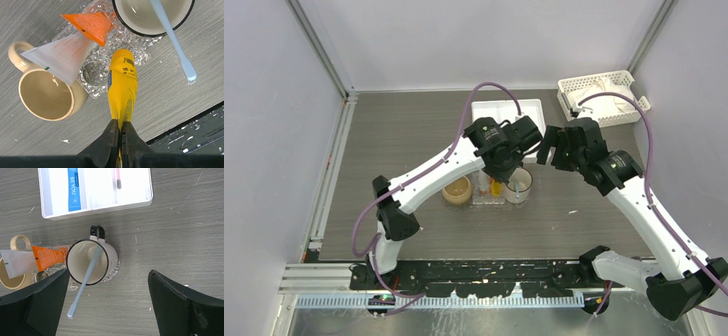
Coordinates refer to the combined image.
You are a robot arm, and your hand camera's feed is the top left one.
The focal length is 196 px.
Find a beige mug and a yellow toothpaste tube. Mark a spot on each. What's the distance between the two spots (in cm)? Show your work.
Beige mug: pixel (46, 94), depth ~ 33.9 cm
Yellow toothpaste tube: pixel (122, 86), depth ~ 17.5 cm
Offset across the image ~ 13.2 cm
Depth offset = 33.9 - 17.5 = 16.4 cm
Total distance = sqrt(offset across the image**2 + depth offset**2) = sqrt(13.2**2 + 16.4**2) = 21.1 cm
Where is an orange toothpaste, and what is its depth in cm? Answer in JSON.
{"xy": [90, 26], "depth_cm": 19.1}
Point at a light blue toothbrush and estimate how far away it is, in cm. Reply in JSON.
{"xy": [171, 35], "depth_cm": 21.0}
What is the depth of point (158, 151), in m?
0.426
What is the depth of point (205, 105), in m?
0.367
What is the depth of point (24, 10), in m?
0.320
